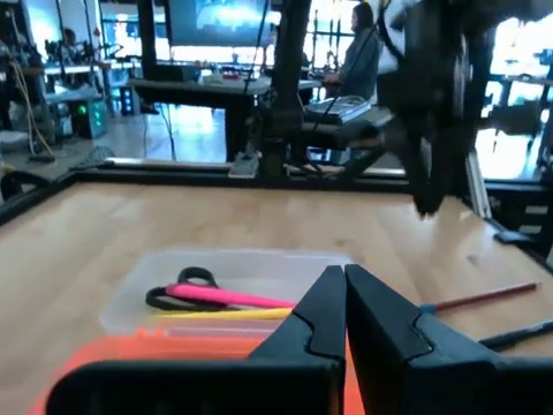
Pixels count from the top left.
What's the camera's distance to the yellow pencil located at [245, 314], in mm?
about 334 millimeters
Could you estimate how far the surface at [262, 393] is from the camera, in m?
about 0.035 meters
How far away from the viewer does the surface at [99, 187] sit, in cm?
about 70.0 centimeters
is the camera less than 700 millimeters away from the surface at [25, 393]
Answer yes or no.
yes
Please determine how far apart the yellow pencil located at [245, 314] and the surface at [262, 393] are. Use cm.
about 31.0 centimeters
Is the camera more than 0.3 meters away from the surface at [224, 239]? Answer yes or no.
yes
